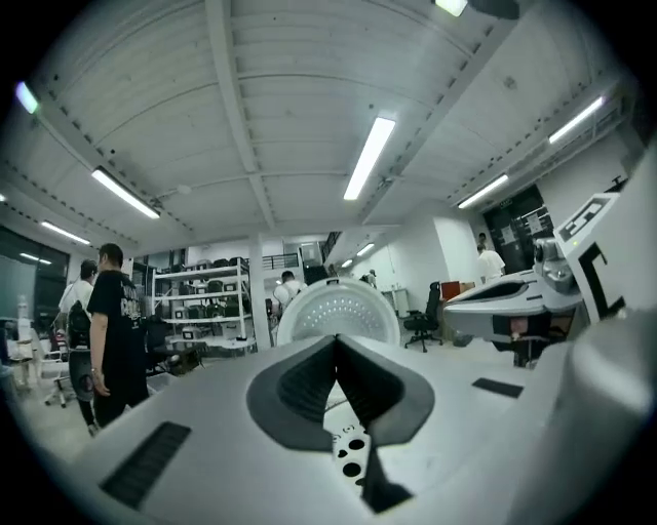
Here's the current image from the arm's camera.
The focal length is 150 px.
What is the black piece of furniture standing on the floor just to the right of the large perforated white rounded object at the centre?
An office chair

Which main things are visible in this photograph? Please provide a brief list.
People, shelves, office chairs, ceiling lights, white machinery

What is the distance between the camera and the spot at (x=428, y=305)?
about 251 cm

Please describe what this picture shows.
A wide-angle view shows an indoor workspace with several people, storage shelves, office chairs and white equipment beneath a ceiling with bright strip lights.

depth of the spot at (x=418, y=321)
about 242 cm

